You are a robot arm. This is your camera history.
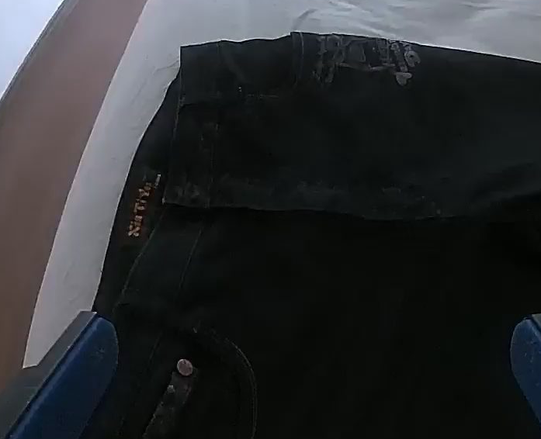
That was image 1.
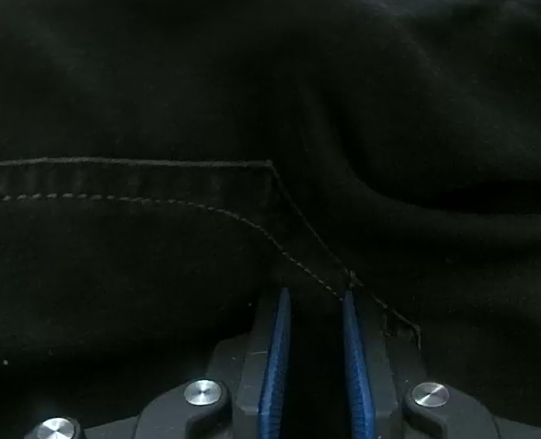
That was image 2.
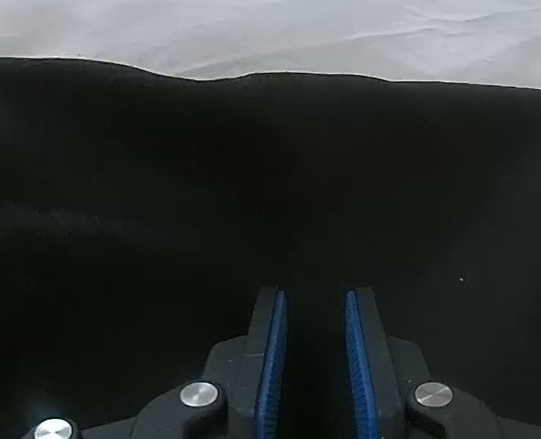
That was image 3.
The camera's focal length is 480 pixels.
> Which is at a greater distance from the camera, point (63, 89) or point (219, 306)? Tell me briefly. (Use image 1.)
I think point (63, 89).
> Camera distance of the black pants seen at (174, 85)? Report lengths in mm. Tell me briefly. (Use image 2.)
Roughly 115 millimetres.
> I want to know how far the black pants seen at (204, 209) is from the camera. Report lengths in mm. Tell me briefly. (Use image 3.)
Maybe 145 millimetres.
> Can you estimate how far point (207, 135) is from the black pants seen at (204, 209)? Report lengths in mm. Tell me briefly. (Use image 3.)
Estimated: 26 millimetres.
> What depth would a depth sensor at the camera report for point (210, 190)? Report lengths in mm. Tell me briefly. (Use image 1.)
It's 381 millimetres away.
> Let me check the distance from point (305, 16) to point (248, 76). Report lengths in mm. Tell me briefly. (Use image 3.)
Around 66 millimetres.
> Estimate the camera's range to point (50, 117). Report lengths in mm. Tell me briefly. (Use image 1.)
Roughly 1415 millimetres from the viewpoint.
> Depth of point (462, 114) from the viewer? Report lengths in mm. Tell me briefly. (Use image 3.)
Roughly 191 millimetres.
